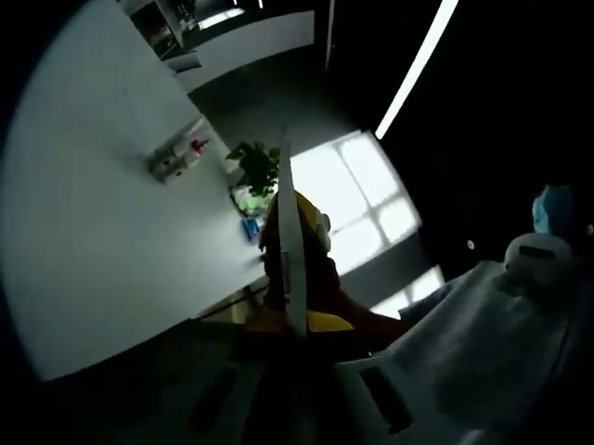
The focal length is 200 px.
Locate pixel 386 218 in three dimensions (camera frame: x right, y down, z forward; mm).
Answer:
(1234, -59, 2648)

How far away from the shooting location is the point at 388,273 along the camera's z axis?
8.370 feet

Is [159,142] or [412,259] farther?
[412,259]

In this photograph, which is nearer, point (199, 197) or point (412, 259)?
point (199, 197)

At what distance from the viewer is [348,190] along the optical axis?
2.683 meters

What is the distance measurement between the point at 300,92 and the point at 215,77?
1.421 m

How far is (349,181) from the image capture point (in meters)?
2.698

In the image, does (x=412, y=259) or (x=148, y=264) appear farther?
(x=412, y=259)

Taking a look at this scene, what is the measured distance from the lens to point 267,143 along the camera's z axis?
2677 millimetres

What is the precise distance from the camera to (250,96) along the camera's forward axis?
2738 mm

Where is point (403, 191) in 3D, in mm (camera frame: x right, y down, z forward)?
(1566, -473, 2698)

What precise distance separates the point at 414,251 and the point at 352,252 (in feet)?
3.331

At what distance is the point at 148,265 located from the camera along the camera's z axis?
0.261 metres

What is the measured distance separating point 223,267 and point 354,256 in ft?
7.389

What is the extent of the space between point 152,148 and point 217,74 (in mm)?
2830

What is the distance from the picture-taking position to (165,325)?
0.758 feet

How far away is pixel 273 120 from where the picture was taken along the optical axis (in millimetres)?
2715

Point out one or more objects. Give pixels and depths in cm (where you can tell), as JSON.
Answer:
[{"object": "table", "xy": [92, 233]}, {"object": "plant", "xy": [255, 167], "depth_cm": 116.1}]
